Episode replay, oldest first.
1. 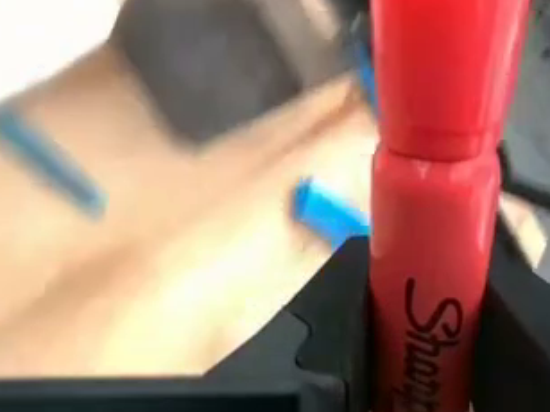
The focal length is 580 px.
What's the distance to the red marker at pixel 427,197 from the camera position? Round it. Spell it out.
Seven centimetres
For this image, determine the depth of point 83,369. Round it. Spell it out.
Thirty-nine centimetres
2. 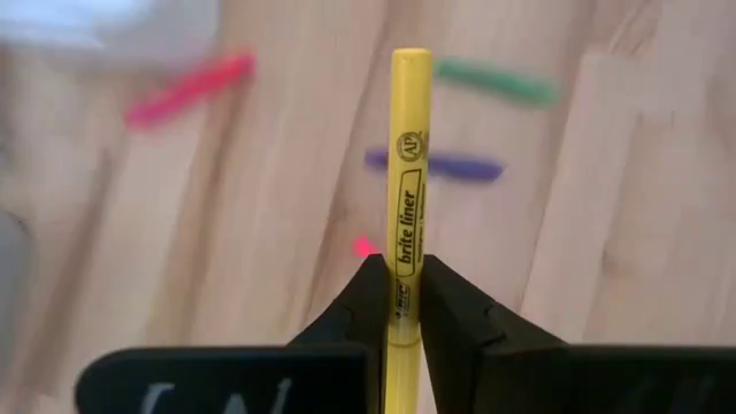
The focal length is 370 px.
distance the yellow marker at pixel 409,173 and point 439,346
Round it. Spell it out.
Four centimetres
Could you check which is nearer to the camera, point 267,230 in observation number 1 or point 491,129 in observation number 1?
Point 491,129 in observation number 1
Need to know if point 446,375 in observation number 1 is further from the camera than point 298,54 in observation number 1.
No
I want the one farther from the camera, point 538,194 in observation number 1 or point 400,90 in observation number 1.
Point 538,194 in observation number 1
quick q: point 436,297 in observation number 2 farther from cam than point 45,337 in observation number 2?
No
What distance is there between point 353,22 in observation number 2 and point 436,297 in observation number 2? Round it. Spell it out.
Twenty-two centimetres
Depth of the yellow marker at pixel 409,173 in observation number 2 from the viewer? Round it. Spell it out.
Eight centimetres
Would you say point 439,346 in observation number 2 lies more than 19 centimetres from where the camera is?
No
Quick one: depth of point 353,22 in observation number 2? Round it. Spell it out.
Twenty-five centimetres
